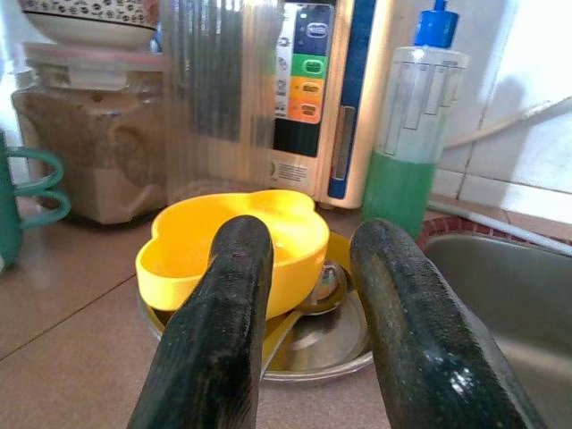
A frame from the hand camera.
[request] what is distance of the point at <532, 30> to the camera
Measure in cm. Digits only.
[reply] 39.6
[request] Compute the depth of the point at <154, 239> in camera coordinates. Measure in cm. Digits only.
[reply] 20.0
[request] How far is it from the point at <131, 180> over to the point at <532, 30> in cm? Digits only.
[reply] 44.9
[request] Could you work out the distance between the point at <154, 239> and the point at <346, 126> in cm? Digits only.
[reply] 20.5
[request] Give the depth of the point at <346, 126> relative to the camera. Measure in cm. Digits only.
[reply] 32.9
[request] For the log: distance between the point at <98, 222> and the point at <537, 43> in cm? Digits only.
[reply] 49.1
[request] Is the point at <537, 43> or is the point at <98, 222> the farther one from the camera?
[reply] point at <537, 43>
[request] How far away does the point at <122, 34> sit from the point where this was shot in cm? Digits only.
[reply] 26.9
